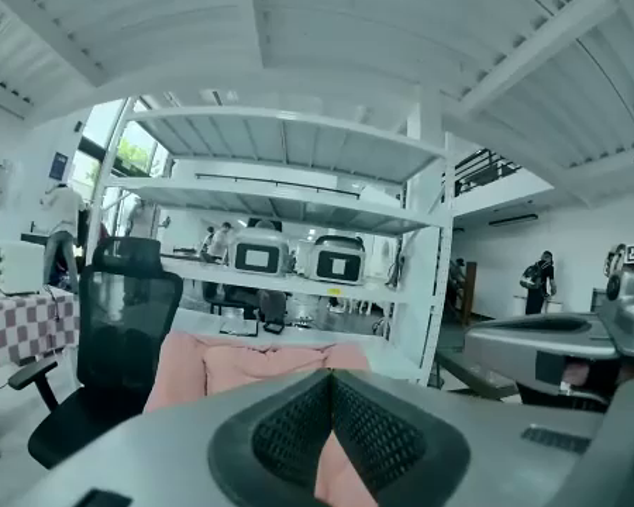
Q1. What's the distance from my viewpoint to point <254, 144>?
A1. It's roughly 129.8 centimeters from the lens.

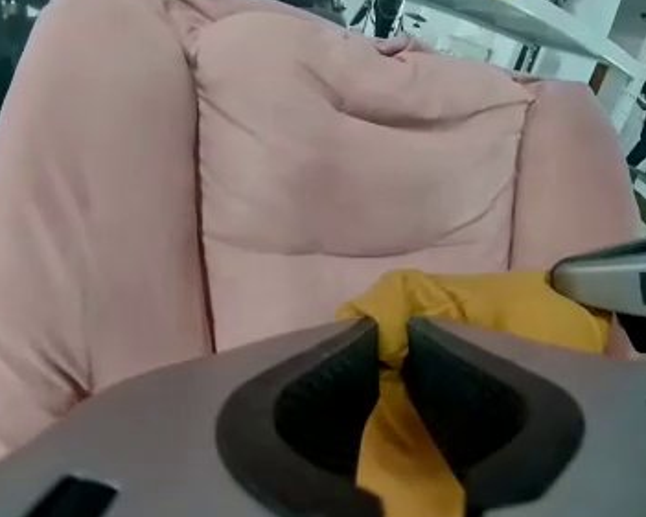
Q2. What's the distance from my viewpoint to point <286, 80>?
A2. It's roughly 18.3 centimeters from the lens.

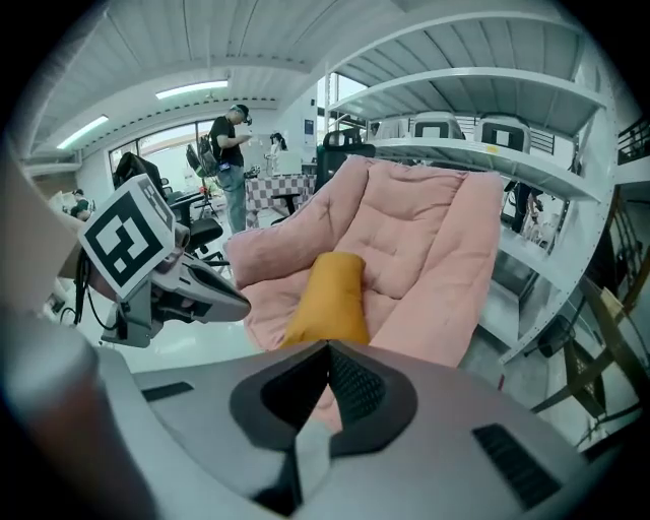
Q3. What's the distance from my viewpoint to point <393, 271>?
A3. It's roughly 48.9 centimeters from the lens.

